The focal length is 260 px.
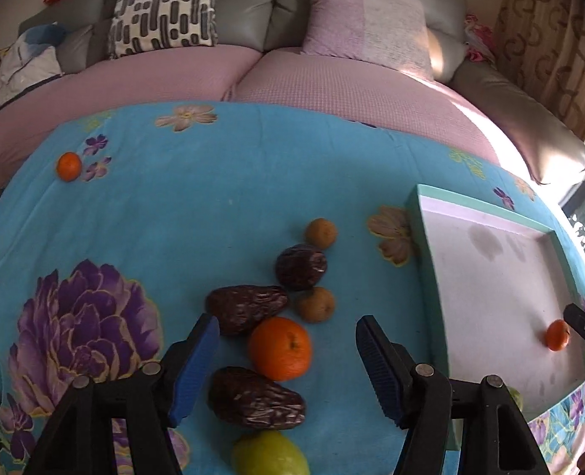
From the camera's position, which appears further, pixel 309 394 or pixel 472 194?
pixel 472 194

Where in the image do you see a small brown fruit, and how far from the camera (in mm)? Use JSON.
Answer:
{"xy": [315, 304], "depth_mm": 161}

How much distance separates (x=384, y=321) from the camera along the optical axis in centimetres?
17.8

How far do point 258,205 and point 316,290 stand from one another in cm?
10.0

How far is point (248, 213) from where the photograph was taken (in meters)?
0.223

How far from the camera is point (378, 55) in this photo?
56.9cm

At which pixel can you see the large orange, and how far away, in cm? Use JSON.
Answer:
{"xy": [280, 348], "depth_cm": 13.2}

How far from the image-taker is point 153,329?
0.150 metres

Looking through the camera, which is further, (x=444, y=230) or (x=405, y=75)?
(x=405, y=75)

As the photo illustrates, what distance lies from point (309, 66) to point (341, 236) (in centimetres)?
48.5

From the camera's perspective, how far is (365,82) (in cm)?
46.3

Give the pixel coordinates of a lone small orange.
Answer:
(68, 166)

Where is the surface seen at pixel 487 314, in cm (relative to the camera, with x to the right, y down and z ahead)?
(18.6, 7.0, 18.6)

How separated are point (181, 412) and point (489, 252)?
12.26 inches

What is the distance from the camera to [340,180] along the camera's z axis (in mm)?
265

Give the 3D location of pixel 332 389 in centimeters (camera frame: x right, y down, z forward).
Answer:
(2.6, 9.7, 14.4)

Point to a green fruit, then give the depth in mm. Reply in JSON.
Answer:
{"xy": [270, 464], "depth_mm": 92}

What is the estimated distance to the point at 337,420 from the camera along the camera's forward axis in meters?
0.132

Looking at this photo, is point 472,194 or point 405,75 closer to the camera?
point 472,194

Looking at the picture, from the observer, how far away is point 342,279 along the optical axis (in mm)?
196

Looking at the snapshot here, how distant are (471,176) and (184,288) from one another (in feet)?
1.335
